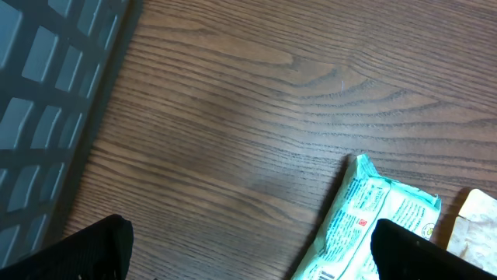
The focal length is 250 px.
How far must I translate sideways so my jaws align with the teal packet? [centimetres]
right 9.1
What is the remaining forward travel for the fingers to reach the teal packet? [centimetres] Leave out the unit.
7.6
